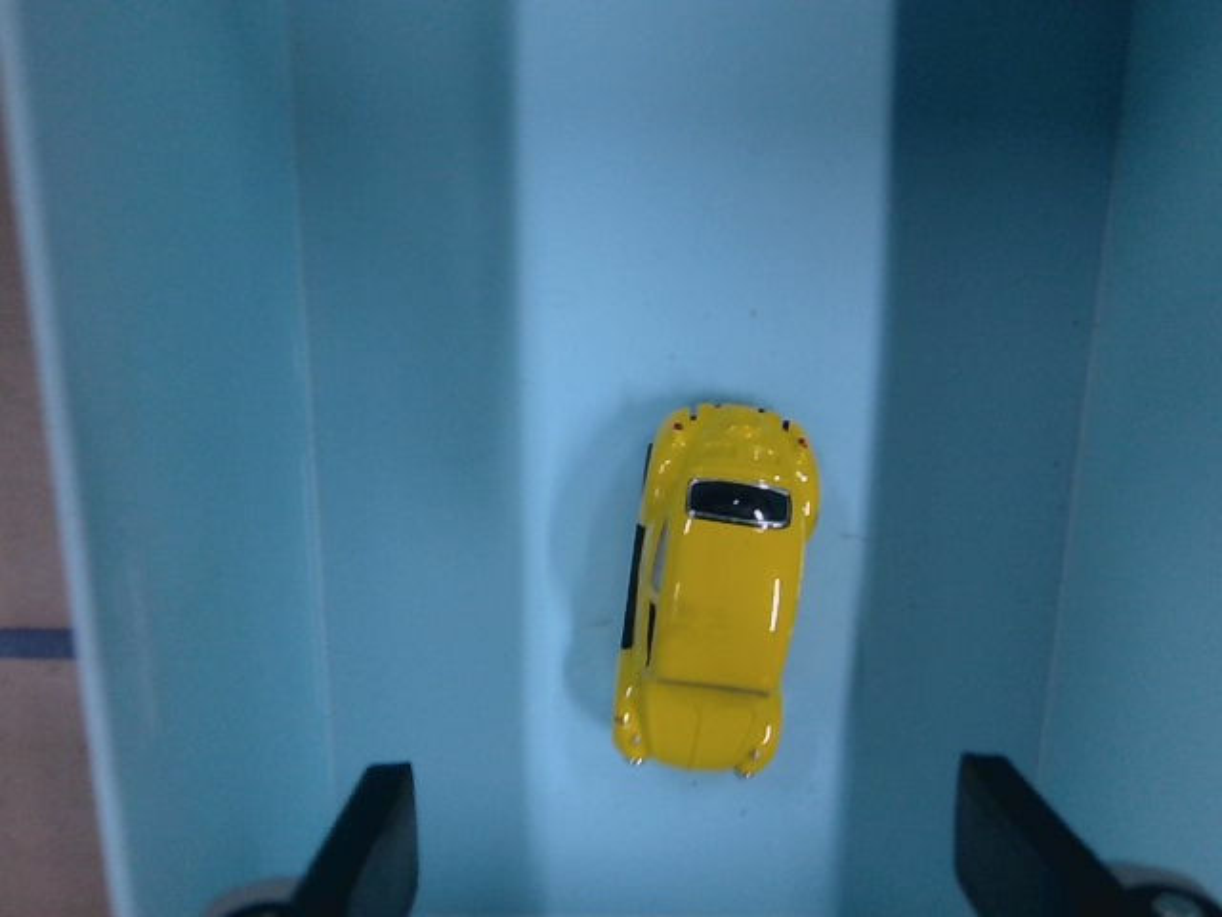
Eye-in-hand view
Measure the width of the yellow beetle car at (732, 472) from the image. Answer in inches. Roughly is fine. 2 in.
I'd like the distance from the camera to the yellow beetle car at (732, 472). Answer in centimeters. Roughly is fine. 22 cm.
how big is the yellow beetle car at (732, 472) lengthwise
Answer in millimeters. 99 mm.
